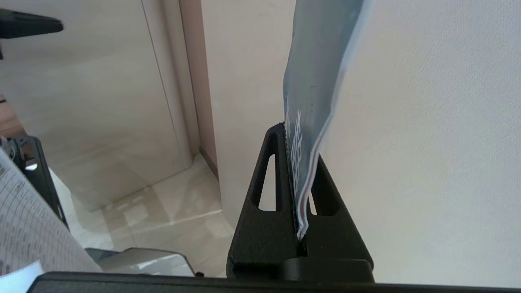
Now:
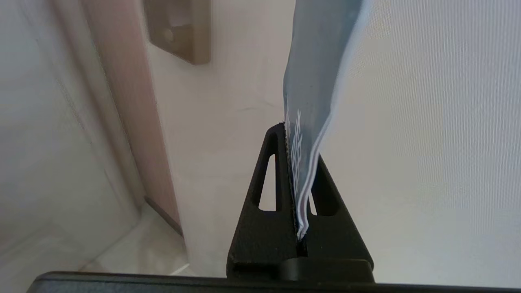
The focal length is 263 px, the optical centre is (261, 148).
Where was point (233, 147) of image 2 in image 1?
[245, 53]
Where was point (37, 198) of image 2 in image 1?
[117, 114]
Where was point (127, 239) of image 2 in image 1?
[178, 178]
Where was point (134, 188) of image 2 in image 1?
[190, 133]
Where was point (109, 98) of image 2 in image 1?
[180, 44]
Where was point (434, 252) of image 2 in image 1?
[377, 128]
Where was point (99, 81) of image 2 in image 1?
[175, 27]
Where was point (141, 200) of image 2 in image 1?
[195, 147]
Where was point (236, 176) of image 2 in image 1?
[247, 85]
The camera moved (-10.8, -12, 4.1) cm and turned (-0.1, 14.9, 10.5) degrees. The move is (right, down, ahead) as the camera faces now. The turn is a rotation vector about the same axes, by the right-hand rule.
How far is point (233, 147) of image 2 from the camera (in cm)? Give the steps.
Match in image 1: (245, 53)
Lens distortion: small
Corrected for the turn = (245, 53) rotated by (0.1, -14.9, -10.5) degrees = (155, 58)
Shift in y = 58 - 147 = -89 px
Pixels from centre = 58 - 148 = -90 px
Depth = (focal length * move down - pixels from centre * move ahead) / shift = (263 * (-12) - (-90) * 4.1) / (-89) = (-3156 - (-369)) / (-89) = -2787 / (-89) = 31.3 cm
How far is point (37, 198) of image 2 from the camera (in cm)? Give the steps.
Match in image 1: (117, 114)
Lens distortion: small
Corrected for the turn = (117, 114) rotated by (0.1, -14.9, -10.5) degrees = (6, 146)
Shift in y = 146 - 198 = -52 px
Pixels from centre = 146 - 148 = -2 px
Depth = (focal length * move down - pixels from centre * move ahead) / shift = (263 * (-12) - (-2) * 4.1) / (-52) = (-3156 - (-8.2)) / (-52) = -3147.8 / (-52) = 60.5 cm
